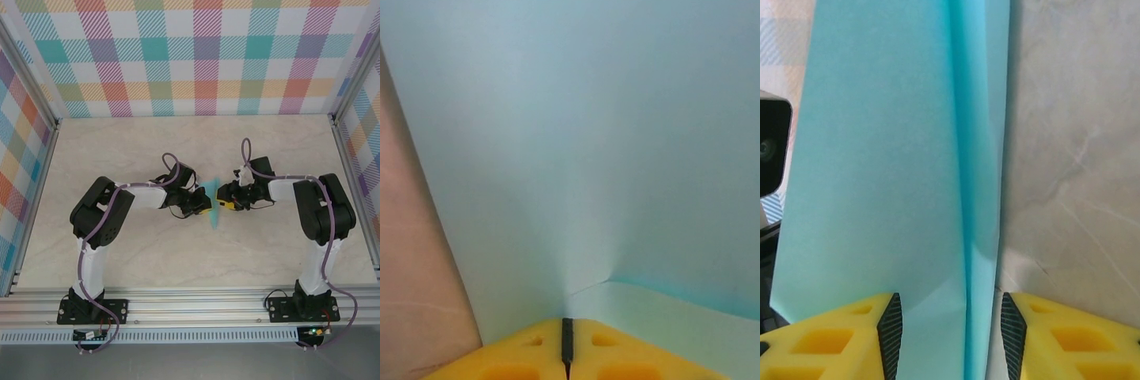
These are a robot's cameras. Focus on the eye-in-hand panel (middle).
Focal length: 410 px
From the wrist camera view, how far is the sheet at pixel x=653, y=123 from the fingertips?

0.052 meters

